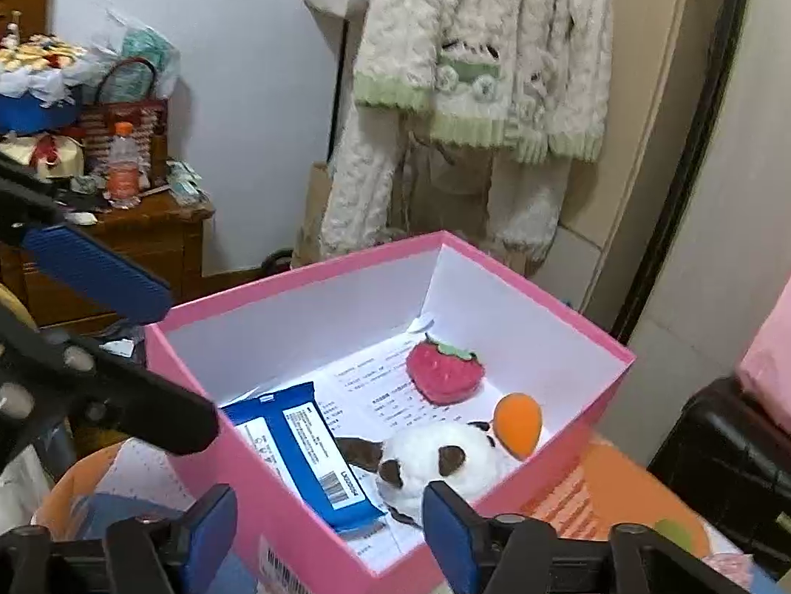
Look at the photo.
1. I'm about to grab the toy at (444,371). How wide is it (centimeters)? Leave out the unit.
6.4
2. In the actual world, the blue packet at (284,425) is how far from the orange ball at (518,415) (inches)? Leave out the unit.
7.2
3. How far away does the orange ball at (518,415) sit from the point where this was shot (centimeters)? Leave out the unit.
41.3
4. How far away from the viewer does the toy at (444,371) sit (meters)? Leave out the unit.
0.439
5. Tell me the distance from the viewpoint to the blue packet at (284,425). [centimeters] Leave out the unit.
37.6
